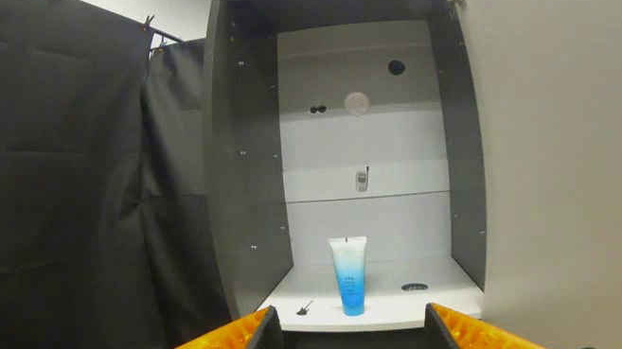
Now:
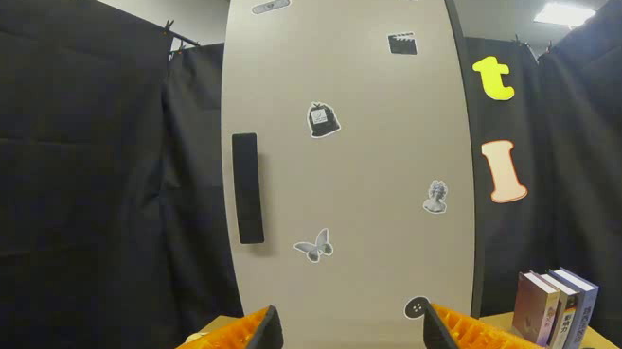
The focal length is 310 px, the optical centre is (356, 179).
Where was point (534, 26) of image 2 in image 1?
hidden
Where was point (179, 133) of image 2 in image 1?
[159, 136]
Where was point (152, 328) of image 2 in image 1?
[141, 345]
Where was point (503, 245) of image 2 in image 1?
hidden
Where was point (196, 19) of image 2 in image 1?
[179, 14]
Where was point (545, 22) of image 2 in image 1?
hidden
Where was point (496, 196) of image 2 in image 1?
hidden
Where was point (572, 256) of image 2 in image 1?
hidden
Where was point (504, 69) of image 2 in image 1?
hidden
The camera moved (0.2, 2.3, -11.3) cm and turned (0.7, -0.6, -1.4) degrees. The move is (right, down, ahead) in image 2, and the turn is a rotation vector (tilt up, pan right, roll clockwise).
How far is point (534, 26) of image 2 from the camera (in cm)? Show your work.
In image 1: hidden, so can't triangulate
Depth by eye: about 301.7 cm
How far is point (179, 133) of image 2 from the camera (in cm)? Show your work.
In image 1: (159, 136)
Lens distortion: too large to triangulate
Depth by eye: about 106.0 cm
